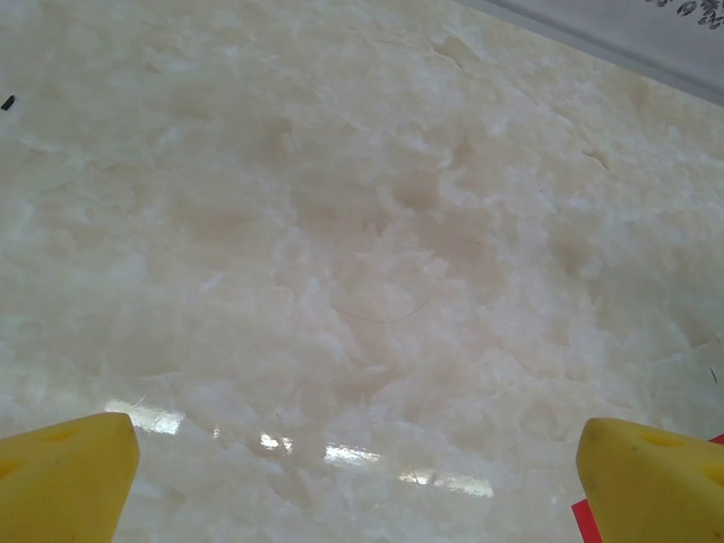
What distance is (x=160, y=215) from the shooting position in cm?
28.1

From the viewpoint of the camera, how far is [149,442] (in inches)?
9.71

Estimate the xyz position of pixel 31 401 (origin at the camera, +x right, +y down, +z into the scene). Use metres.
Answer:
(-0.176, 0.068, 0.239)

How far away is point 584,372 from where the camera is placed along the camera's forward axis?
323 millimetres

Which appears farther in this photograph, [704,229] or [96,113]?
[704,229]

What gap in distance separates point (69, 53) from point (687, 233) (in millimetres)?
504

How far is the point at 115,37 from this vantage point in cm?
30.6

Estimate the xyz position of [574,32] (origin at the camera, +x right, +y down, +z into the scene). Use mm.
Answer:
(220, -244, 442)

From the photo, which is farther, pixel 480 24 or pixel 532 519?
pixel 480 24

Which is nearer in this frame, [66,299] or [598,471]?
[598,471]

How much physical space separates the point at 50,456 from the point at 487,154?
0.35m

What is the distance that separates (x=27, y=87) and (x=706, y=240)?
0.54m

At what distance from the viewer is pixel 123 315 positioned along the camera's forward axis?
10.27 inches

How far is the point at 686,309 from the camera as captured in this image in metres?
0.36

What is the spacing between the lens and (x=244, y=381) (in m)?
0.27

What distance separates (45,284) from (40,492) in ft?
0.76

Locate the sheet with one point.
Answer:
[589, 522]

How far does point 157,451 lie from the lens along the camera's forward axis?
0.809ft
